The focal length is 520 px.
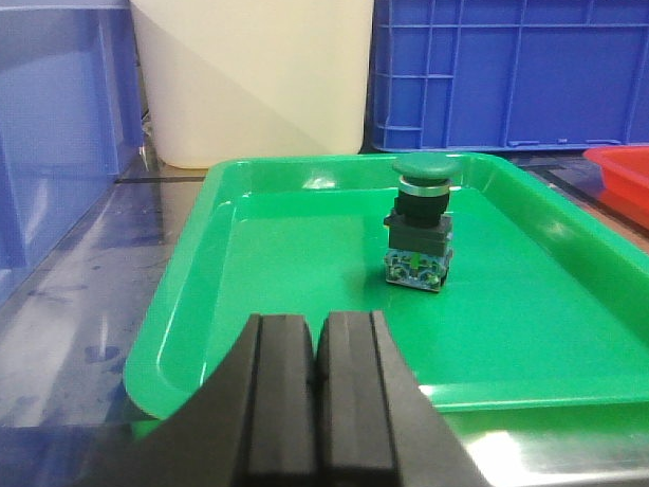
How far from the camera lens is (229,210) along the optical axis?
0.41 metres

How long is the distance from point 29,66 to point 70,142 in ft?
0.25

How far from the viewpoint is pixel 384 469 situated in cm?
6.9

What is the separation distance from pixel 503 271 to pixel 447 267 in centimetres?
4.6

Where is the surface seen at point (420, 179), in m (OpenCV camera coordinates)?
(0.051, -0.035, 0.281)

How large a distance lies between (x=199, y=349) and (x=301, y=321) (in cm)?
15.9

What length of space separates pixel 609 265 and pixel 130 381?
25.3 centimetres

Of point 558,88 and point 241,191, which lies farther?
point 558,88

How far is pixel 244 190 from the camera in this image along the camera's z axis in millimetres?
454

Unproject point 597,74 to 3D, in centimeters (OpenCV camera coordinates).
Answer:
(28.7, -17.8, 55.0)

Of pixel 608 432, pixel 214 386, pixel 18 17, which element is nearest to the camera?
pixel 214 386

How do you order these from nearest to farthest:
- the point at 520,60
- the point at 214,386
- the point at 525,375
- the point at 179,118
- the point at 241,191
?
the point at 214,386 → the point at 525,375 → the point at 241,191 → the point at 179,118 → the point at 520,60

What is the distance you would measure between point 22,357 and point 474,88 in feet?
1.55

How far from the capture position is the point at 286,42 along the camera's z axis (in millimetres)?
477

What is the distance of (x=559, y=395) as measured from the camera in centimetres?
18.6

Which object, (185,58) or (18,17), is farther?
(185,58)

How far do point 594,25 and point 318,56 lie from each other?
0.29m

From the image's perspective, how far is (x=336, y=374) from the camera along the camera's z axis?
0.292ft

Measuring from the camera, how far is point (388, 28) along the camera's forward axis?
0.52m

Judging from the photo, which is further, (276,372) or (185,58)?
(185,58)

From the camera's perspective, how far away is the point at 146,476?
0.212ft

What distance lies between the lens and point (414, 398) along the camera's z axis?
8.4 centimetres

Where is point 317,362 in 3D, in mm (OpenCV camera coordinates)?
(-1, 22, 99)
